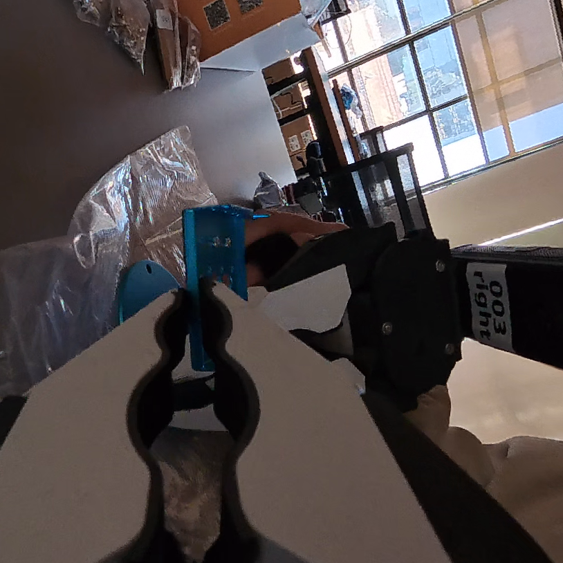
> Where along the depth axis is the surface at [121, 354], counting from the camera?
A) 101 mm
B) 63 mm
A
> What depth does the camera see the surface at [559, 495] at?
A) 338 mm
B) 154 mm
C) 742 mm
A
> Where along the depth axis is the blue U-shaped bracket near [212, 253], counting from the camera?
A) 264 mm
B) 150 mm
B
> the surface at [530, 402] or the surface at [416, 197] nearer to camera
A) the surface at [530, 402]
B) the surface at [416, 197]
B
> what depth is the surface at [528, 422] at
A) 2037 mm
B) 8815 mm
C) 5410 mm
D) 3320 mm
D
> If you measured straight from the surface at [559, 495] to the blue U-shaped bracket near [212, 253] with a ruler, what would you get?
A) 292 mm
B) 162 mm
A
